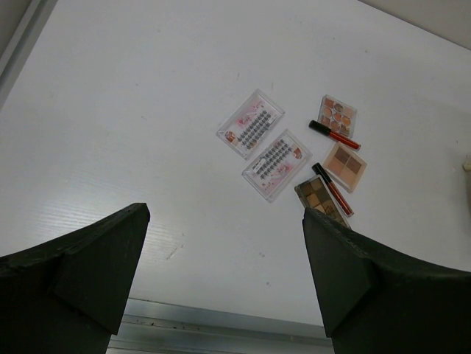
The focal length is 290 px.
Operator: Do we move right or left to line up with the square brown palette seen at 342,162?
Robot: right
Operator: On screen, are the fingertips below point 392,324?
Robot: no
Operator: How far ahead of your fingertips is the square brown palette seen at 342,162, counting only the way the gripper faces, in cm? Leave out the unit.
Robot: 26.7
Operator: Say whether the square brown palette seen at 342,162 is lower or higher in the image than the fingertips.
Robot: higher
